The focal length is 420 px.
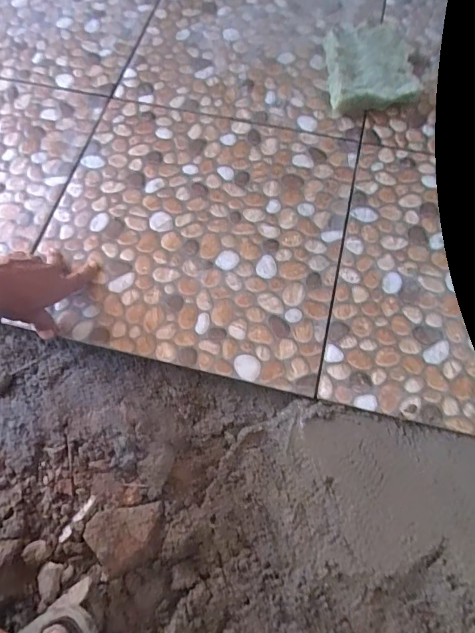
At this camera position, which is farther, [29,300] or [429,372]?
[429,372]

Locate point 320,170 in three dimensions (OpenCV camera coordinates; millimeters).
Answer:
(122, -215, 616)

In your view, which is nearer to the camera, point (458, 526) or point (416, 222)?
point (458, 526)

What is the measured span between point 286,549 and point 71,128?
2.107ft

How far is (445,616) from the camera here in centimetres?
40.9

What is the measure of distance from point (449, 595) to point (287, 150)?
584 mm

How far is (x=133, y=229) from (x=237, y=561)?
0.424 meters

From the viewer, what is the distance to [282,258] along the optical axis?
0.556 m

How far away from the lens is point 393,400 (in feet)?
1.594

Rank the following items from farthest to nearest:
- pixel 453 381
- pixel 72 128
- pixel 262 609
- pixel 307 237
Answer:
pixel 72 128 → pixel 307 237 → pixel 453 381 → pixel 262 609

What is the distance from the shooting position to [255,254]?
1.836ft

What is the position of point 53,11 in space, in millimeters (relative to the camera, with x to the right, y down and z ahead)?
(-329, -544, 746)

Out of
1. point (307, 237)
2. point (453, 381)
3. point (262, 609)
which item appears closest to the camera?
point (262, 609)

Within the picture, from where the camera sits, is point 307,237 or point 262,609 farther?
point 307,237

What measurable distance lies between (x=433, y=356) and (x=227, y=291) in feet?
0.873

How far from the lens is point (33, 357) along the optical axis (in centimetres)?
53.1

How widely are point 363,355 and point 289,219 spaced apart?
0.211 m

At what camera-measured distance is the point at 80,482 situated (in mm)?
492

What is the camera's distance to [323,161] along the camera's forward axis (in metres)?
0.622

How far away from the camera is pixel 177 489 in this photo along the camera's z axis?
1.610 ft

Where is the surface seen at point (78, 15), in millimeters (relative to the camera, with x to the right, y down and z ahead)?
(-279, -529, 735)

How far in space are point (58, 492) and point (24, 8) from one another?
806 millimetres

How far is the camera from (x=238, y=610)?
0.426m
